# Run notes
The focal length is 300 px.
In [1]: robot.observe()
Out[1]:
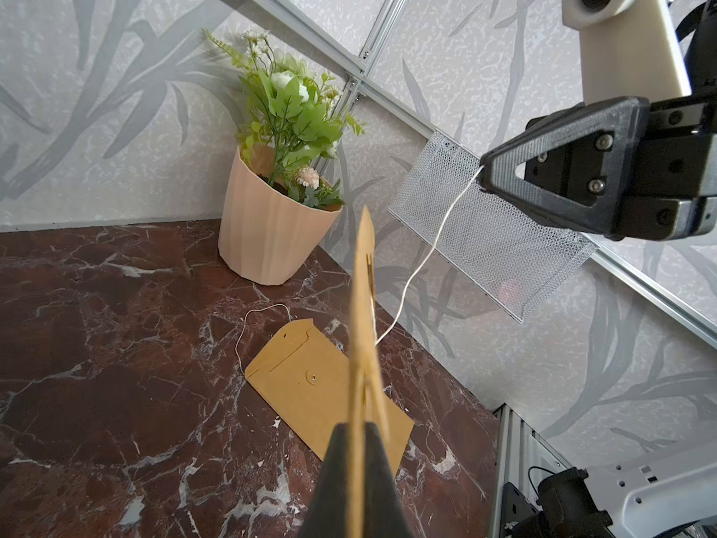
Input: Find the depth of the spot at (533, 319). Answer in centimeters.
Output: I'd estimate 66.3 centimetres.
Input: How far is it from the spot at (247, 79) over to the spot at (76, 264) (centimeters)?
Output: About 34.5 centimetres.
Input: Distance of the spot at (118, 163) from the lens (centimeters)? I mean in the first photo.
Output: I'd estimate 47.2 centimetres.
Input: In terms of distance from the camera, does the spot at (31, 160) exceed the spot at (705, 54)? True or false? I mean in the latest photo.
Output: true
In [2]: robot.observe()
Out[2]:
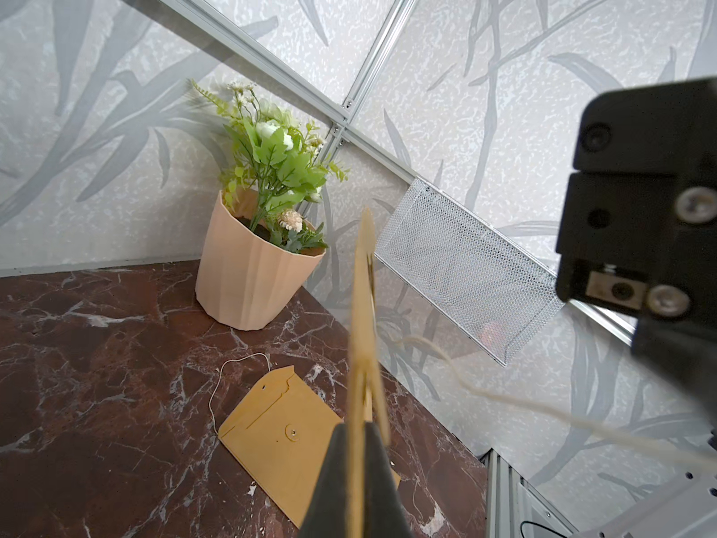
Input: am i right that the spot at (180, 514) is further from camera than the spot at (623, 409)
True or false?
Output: false
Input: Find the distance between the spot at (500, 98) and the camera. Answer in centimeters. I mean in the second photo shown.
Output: The depth is 63.7 centimetres.
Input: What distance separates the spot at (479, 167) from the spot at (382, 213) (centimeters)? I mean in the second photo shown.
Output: Best guess: 24.2 centimetres.
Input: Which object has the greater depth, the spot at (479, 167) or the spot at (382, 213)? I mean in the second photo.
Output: The spot at (382, 213) is deeper.
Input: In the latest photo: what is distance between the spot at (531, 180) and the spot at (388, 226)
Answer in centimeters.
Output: ~30.7 centimetres
